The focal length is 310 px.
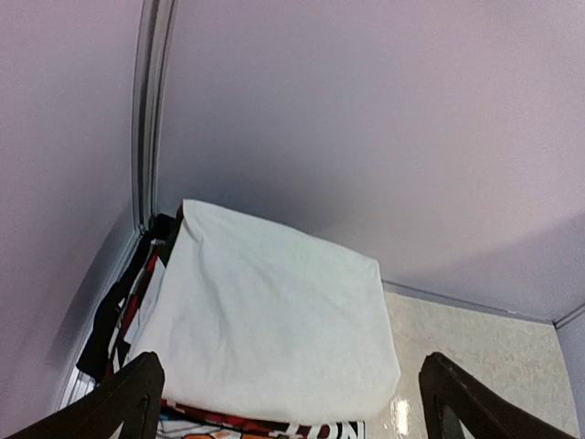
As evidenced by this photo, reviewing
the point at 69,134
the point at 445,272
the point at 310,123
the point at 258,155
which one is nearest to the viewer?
the point at 69,134

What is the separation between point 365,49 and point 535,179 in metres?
0.34

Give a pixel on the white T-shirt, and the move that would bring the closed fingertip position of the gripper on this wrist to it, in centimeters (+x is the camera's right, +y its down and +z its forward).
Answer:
(274, 319), offset (-1.5, 4.5, 18.5)

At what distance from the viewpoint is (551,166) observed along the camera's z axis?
1.206ft

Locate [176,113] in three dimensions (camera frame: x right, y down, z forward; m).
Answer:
(-0.152, -0.136, 0.385)

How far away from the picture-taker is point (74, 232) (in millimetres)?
291

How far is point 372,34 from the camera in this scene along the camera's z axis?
29.3 cm

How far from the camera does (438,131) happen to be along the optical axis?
36.5 centimetres

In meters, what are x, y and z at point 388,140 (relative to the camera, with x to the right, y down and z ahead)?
(0.129, -0.097, 0.385)

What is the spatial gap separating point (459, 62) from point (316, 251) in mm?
283

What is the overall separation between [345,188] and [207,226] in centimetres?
21.7

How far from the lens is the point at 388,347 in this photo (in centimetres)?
29.7

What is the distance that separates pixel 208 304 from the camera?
10.55 inches

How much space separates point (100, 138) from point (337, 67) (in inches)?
10.98

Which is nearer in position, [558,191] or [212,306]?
[212,306]

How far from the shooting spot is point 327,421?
0.809 feet

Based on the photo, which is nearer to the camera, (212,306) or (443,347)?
(212,306)

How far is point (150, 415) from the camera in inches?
3.14
